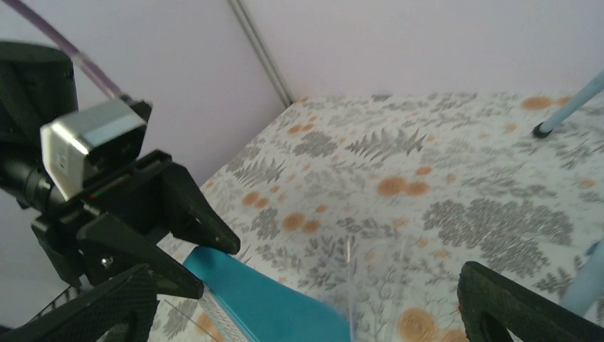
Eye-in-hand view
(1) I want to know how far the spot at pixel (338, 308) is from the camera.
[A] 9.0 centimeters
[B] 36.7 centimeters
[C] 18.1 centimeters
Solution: [B] 36.7 centimeters
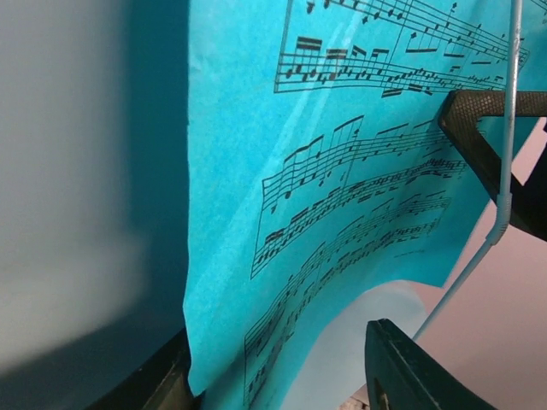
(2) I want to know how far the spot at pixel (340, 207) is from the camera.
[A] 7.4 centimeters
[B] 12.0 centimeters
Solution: [B] 12.0 centimeters
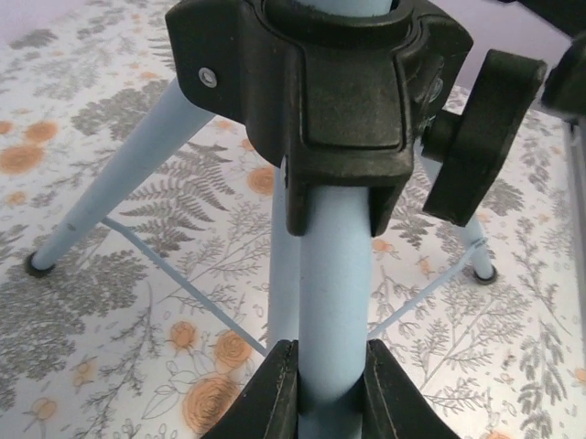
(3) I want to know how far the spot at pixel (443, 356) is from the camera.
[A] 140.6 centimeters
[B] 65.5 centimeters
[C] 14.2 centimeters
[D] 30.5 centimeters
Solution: [D] 30.5 centimeters
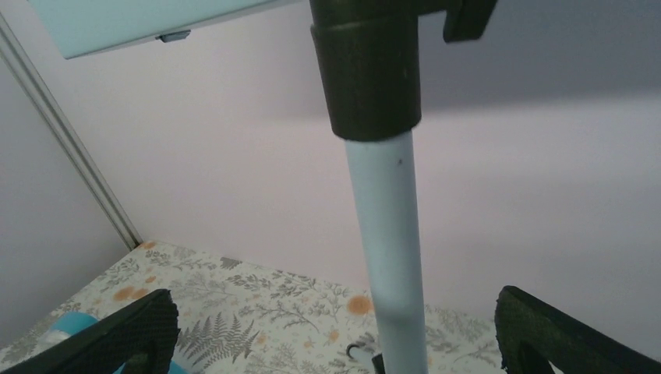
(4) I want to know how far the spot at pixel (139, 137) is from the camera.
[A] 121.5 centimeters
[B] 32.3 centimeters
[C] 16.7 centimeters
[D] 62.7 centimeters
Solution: [D] 62.7 centimeters
